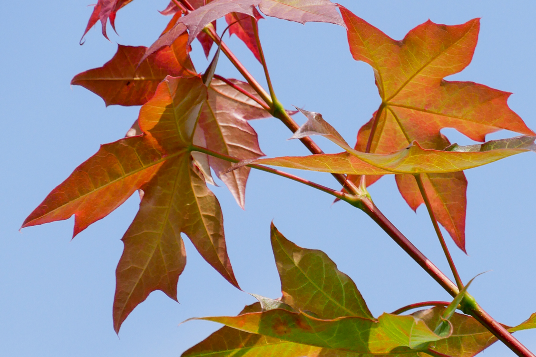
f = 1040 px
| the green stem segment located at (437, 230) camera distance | 32 cm |
